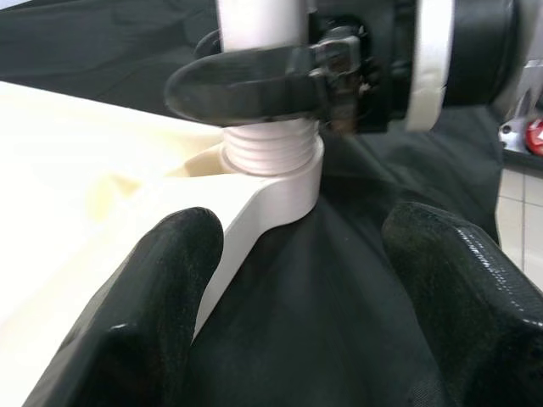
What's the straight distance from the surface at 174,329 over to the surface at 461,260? 58 mm
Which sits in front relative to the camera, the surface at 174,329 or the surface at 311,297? the surface at 174,329
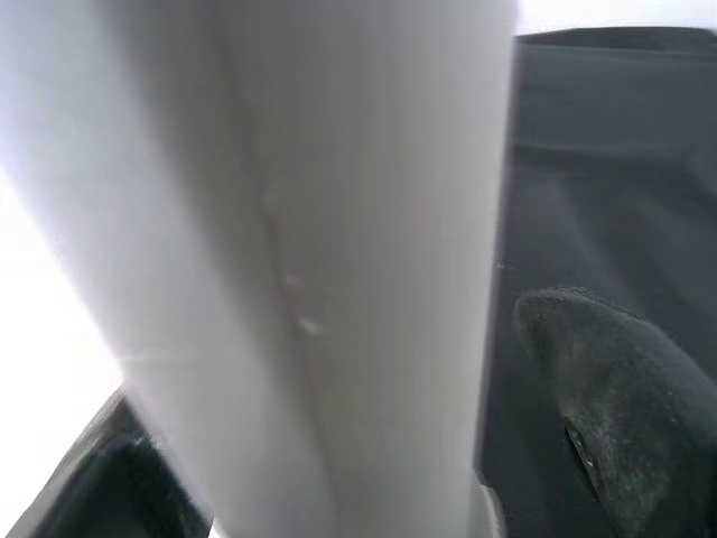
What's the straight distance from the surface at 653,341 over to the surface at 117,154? 116 mm
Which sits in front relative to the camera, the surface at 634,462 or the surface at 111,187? the surface at 634,462
